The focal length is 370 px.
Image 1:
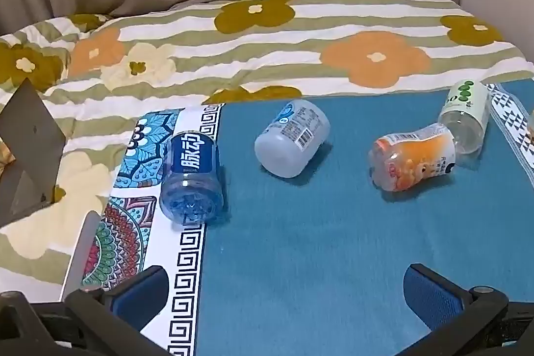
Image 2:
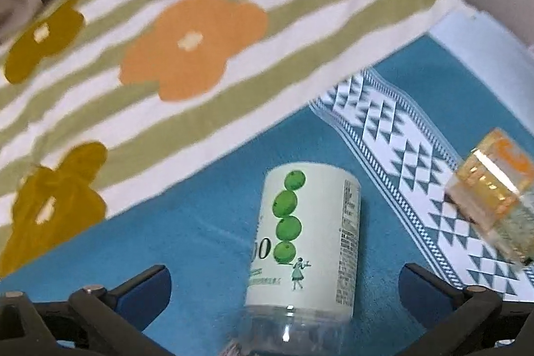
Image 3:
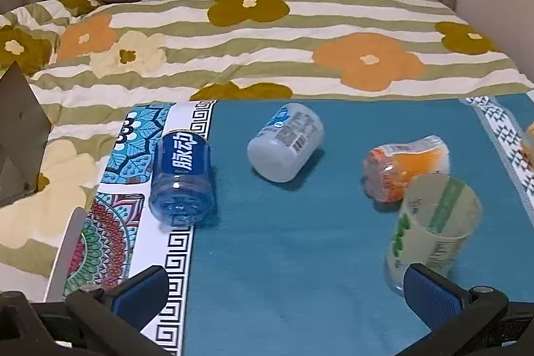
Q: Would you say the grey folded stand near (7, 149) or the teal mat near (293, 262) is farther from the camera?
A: grey folded stand
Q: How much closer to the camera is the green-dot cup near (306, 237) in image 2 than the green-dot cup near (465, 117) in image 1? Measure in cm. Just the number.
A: 19.6
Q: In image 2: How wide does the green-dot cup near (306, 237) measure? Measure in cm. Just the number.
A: 5.7
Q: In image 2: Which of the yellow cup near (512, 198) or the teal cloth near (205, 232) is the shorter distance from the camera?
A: yellow cup
